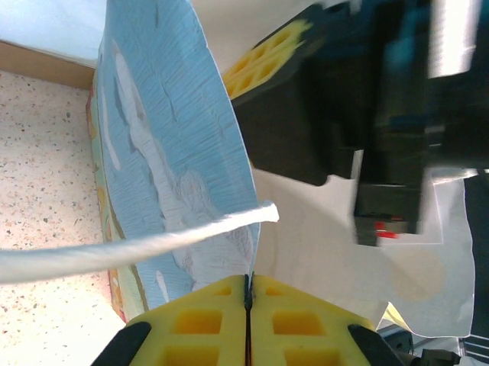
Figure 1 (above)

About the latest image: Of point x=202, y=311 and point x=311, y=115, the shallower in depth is point x=202, y=311.
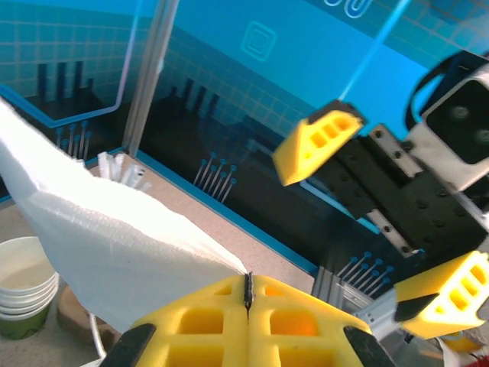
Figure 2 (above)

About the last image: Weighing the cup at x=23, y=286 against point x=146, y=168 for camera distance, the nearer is the cup at x=23, y=286.
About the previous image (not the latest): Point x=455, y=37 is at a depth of 77 mm.
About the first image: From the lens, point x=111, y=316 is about 287 mm away.
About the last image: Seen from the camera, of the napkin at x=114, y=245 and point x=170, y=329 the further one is the napkin at x=114, y=245.
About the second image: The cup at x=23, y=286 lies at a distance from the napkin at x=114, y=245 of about 379 mm.
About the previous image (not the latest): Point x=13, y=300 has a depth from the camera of 249 mm.
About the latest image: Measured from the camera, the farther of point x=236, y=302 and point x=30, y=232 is point x=30, y=232.
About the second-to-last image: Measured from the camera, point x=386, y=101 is 75 mm away.
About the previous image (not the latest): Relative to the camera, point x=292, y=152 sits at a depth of 121 mm.
